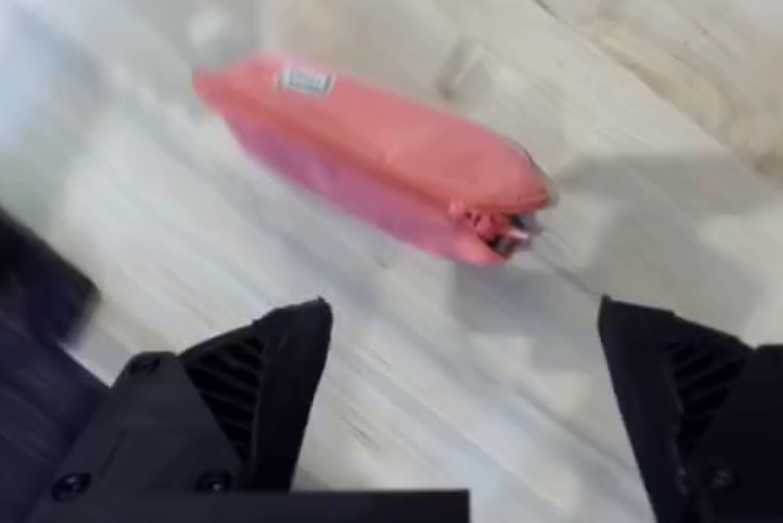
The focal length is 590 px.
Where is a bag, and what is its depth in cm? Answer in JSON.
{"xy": [413, 168], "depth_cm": 33.8}
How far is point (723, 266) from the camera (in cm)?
40.1
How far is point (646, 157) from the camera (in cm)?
39.7
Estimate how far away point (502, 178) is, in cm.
34.0
